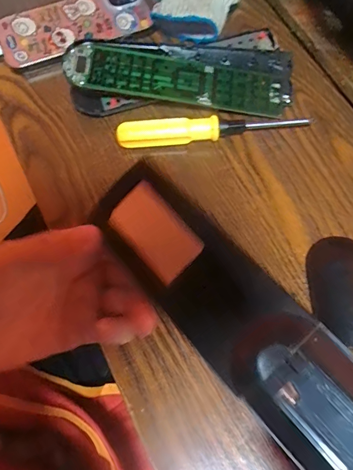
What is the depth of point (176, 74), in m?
0.302
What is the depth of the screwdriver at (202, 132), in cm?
29.8
